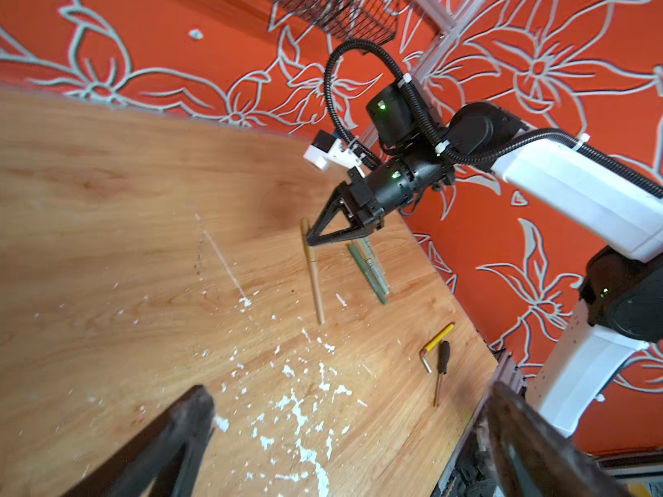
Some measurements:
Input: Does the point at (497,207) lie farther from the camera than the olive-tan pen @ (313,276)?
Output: Yep.
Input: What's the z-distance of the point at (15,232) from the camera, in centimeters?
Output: 31.1 centimeters.
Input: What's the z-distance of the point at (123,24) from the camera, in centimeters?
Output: Estimated at 41.6 centimeters.
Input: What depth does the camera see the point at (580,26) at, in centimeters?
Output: Maybe 55.3 centimeters.
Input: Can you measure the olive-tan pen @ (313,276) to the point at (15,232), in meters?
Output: It comes to 0.361 meters.
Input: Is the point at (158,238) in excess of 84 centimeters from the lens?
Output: Nope.
